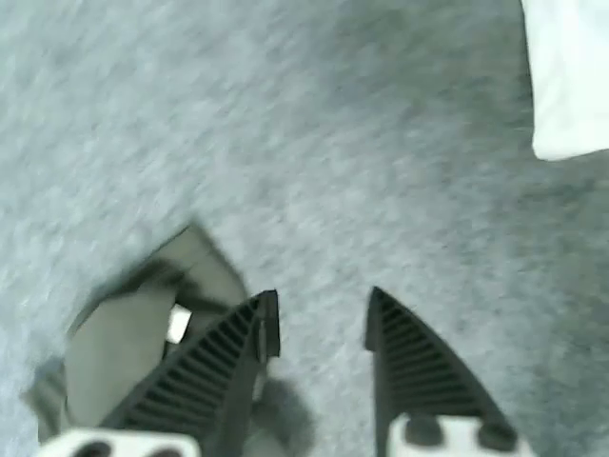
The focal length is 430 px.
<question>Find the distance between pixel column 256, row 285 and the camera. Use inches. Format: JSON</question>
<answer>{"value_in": 9.4}</answer>
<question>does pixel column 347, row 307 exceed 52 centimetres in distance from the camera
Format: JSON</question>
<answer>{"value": false}</answer>
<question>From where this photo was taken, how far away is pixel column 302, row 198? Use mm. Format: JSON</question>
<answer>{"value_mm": 224}</answer>
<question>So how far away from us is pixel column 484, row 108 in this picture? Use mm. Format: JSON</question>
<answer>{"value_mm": 205}</answer>
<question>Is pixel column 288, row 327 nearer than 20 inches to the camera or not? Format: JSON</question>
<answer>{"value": true}</answer>
